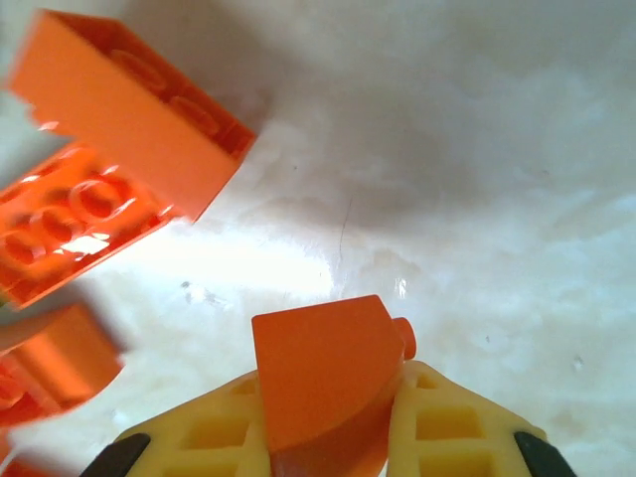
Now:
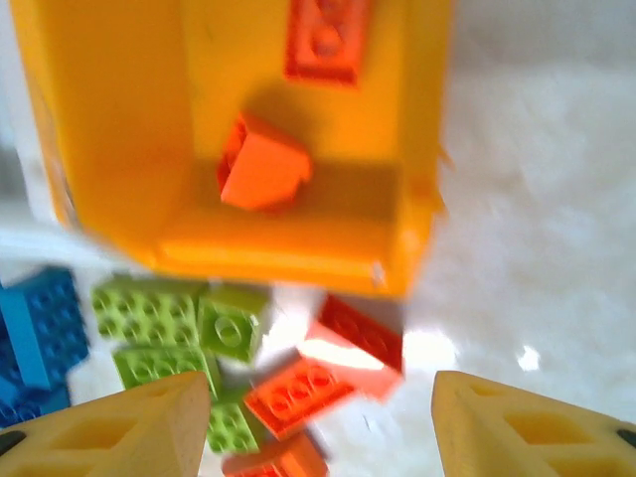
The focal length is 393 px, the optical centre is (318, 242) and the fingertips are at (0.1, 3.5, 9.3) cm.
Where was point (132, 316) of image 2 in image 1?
out of view
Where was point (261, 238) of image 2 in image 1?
out of view
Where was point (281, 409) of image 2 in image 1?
[26, 259]
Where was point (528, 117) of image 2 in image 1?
out of view
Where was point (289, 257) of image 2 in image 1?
out of view
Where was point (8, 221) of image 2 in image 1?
out of view
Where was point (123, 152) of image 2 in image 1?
out of view
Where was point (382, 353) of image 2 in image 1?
[209, 131]
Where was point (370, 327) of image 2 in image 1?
[191, 93]
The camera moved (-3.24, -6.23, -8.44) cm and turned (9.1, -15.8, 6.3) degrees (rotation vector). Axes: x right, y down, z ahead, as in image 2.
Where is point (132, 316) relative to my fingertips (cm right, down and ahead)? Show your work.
Match in image 1: out of view, so can't triangulate
Depth ~ 21.4 cm
Right of the camera = (x - centre x) * depth / focal length = (132 - 318) * 21.4 / 393 = -10.1 cm
Down from the camera = (y - centre y) * depth / focal length = (316 - 242) * 21.4 / 393 = 4.0 cm
From the fingertips = (right, down, depth) - fingertips = (-10.1, 4.0, 21.4) - (0.1, 3.5, 9.3) = (-10.2, 0.5, 12.1) cm
If I closed now, would that point be between the fingertips? no
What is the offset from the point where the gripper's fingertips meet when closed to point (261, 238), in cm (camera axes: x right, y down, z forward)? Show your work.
Match in image 1: out of view, so can't triangulate
Depth ~ 16.0 cm
Right of the camera = (x - centre x) * depth / focal length = (261 - 318) * 16.0 / 393 = -2.3 cm
Down from the camera = (y - centre y) * depth / focal length = (238 - 242) * 16.0 / 393 = -0.2 cm
From the fingertips = (right, down, depth) - fingertips = (-2.3, -0.2, 16.0) - (0.1, 3.5, 9.3) = (-2.4, -3.7, 6.7) cm
If I closed now, would that point be between the fingertips? no
